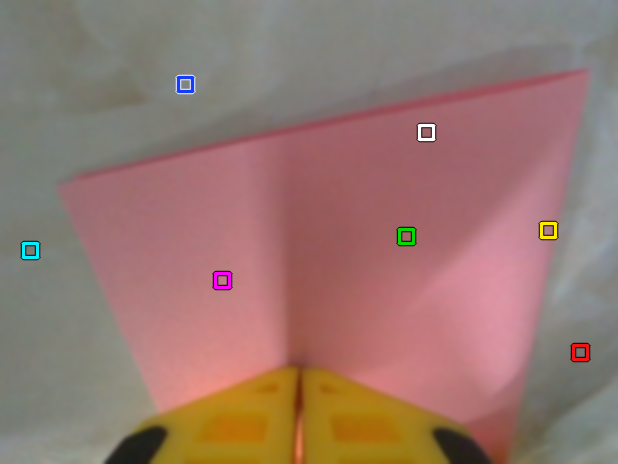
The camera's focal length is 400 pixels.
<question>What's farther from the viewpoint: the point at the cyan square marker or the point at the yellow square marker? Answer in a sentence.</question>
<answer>That's the point at the yellow square marker.</answer>
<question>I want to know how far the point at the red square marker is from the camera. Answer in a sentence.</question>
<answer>I'd say 5 in.</answer>
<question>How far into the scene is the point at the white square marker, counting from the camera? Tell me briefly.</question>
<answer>Roughly 3 in.</answer>
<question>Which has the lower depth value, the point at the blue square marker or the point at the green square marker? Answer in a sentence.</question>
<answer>The point at the blue square marker is closer.</answer>
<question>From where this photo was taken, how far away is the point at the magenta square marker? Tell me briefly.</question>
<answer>Maybe 3 in.</answer>
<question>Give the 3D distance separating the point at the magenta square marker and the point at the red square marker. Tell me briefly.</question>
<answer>roughly 5 in</answer>
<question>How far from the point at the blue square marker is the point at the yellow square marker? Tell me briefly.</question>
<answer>About 3 in.</answer>
